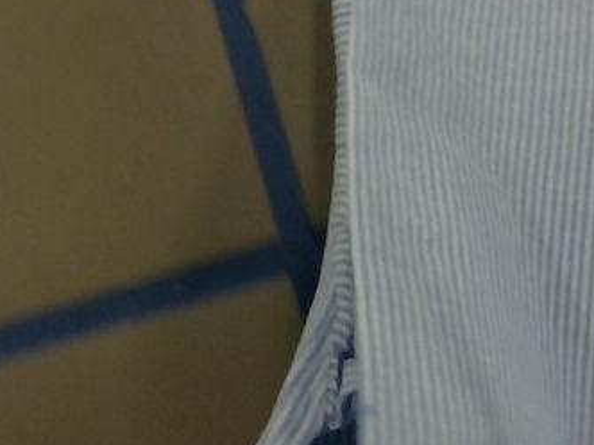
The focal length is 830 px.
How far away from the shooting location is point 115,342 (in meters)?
0.22

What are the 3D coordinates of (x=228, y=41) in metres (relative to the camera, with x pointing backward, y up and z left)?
(-0.233, 0.051, 0.020)

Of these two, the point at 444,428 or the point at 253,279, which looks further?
the point at 253,279

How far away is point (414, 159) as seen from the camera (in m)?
0.21

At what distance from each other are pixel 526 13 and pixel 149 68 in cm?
10.7

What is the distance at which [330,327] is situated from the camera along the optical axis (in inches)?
7.56

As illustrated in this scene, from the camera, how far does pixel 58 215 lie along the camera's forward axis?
8.99 inches

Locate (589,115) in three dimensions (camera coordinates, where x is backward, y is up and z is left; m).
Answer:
(-0.221, 0.028, -0.077)

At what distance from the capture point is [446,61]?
0.23 meters

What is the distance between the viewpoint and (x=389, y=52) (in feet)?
0.73

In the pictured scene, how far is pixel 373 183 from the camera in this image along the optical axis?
206 mm

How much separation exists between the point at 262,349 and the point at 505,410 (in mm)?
62

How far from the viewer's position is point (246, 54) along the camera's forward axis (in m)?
0.23

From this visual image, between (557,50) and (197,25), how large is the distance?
100mm

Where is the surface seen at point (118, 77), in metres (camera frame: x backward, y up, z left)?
(-0.234, 0.041, 0.051)

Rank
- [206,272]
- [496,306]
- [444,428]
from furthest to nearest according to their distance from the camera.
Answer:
[206,272] → [496,306] → [444,428]

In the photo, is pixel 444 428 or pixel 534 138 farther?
pixel 534 138

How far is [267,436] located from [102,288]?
0.220 ft

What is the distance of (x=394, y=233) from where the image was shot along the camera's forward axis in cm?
19.9

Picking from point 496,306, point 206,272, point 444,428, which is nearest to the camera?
point 444,428

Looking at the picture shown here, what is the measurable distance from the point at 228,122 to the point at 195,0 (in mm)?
39

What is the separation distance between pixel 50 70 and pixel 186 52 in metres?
0.04

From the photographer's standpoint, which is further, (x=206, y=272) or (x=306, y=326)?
(x=206, y=272)
